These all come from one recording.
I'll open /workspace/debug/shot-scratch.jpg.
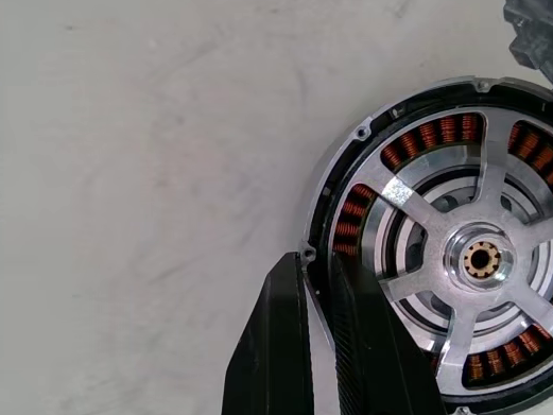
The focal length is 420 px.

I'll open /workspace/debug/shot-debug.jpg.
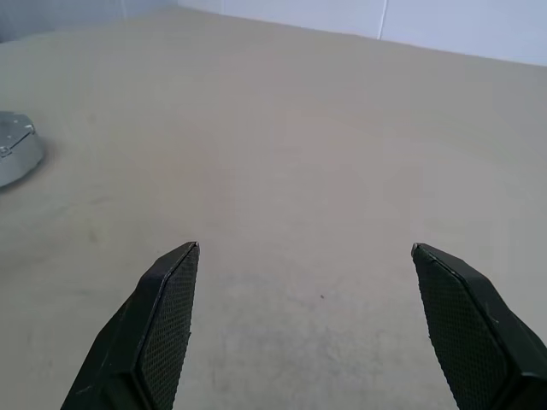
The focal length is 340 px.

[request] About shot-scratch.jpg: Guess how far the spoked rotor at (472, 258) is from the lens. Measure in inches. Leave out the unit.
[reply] 4.1
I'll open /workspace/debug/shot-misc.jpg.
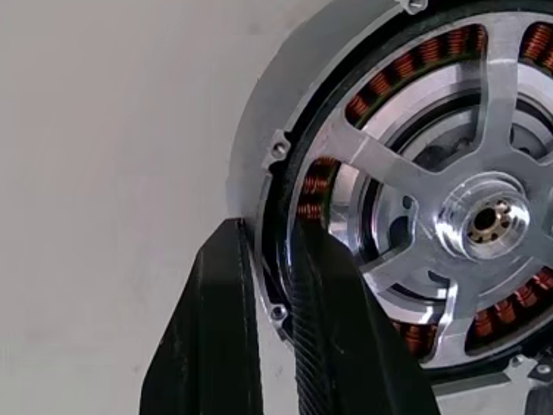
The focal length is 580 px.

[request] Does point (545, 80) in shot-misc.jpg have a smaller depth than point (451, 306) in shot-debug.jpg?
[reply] no
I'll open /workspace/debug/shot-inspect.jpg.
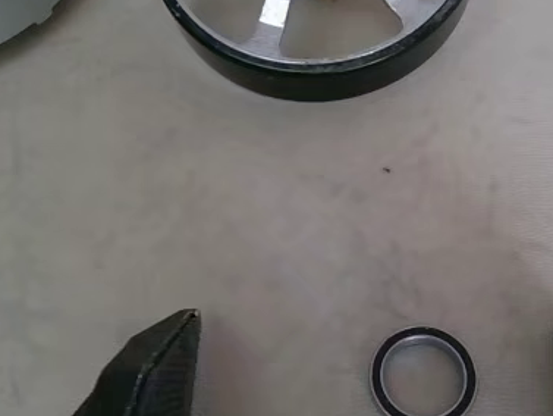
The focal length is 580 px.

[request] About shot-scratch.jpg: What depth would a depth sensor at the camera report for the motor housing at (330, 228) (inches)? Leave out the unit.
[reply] 4.1
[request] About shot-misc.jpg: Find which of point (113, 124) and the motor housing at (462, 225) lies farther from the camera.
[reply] point (113, 124)
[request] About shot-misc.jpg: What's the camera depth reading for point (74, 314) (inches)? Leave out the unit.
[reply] 6.4
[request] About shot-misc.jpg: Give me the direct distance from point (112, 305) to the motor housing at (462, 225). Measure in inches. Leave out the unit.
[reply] 4.0
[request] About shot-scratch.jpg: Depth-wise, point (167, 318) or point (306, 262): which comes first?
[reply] point (306, 262)
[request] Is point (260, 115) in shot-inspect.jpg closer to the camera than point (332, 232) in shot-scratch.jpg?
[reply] no
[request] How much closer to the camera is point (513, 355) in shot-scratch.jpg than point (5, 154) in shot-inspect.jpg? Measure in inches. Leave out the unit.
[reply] 1.0
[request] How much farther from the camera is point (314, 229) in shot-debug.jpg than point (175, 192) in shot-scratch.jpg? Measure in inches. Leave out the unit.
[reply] 4.0
